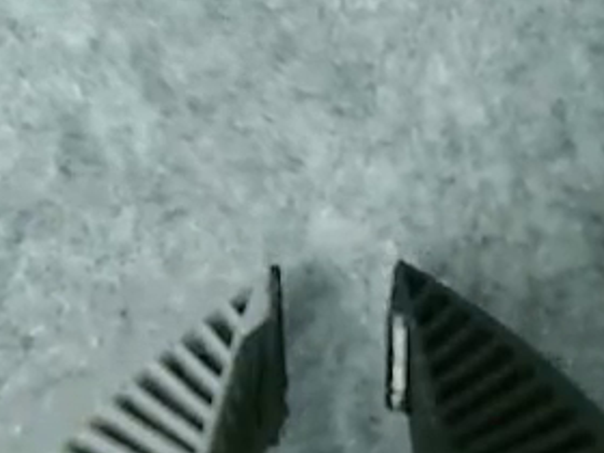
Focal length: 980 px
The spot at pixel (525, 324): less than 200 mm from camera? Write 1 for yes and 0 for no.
1
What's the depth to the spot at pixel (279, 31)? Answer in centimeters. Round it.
15 cm
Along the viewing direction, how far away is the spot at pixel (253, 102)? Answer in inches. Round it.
6 in
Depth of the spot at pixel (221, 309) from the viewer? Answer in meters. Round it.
0.12 m
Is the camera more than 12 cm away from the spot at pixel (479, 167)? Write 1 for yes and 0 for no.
1
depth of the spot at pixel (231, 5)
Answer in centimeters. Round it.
15 cm
